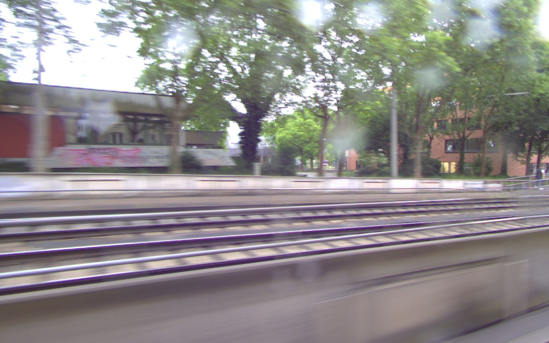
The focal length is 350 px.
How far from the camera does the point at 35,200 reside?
34.4 feet

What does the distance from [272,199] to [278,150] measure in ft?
66.1

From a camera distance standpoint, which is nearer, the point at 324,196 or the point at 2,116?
the point at 324,196

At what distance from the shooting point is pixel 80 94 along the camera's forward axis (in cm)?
2241

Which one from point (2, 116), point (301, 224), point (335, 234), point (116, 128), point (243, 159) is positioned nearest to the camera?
point (335, 234)

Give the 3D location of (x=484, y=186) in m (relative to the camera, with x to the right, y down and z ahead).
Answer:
(13.79, 0.97, 22.84)

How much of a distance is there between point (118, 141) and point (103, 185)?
13.8 meters

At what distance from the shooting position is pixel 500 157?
45876 millimetres

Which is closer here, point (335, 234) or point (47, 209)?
point (335, 234)

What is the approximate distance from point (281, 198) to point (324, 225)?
14.1 feet

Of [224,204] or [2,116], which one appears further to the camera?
[2,116]

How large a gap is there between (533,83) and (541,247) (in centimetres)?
2696

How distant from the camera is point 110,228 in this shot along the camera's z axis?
8.62 metres

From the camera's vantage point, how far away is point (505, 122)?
34.0 meters

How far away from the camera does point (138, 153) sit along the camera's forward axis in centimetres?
2309

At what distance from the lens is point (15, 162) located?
21.1m

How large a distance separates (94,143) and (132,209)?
1573 cm

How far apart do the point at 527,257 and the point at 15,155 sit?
25.4 metres

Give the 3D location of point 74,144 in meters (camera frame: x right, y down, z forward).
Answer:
(-12.95, -1.67, 22.64)

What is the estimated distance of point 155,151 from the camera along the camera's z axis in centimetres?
2368

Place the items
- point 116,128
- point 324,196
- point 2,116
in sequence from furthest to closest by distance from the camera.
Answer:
point 116,128
point 2,116
point 324,196

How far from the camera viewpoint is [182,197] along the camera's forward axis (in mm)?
12942

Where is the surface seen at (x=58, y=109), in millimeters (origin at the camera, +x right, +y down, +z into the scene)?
(-14652, -4028, 23697)
